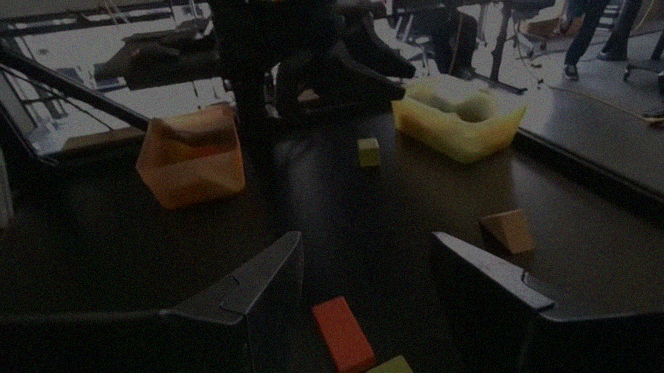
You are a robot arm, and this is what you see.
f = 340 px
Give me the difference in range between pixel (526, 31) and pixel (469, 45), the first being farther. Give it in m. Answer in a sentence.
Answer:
The extra depth of pixel (526, 31) over pixel (469, 45) is 0.96 meters.
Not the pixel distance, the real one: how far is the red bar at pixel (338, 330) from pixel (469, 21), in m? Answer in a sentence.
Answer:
In the real scene, the red bar at pixel (338, 330) and pixel (469, 21) are separated by 2.79 meters, point to point.
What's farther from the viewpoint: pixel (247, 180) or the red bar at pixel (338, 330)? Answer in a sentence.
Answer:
Comparing the red bar at pixel (338, 330) and pixel (247, 180), the more distant object is pixel (247, 180).
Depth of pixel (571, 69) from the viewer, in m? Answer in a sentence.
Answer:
The photo places pixel (571, 69) at a depth of 3.22 meters.
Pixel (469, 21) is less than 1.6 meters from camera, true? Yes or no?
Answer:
No
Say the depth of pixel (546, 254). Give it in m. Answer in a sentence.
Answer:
In this image, the depth of pixel (546, 254) is roughly 0.34 meters.
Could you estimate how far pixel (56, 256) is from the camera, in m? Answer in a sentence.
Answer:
From the lens, pixel (56, 256) is about 0.39 meters away.
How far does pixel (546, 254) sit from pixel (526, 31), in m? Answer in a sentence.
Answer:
The segment joining pixel (526, 31) and pixel (546, 254) has a length of 4.08 meters.
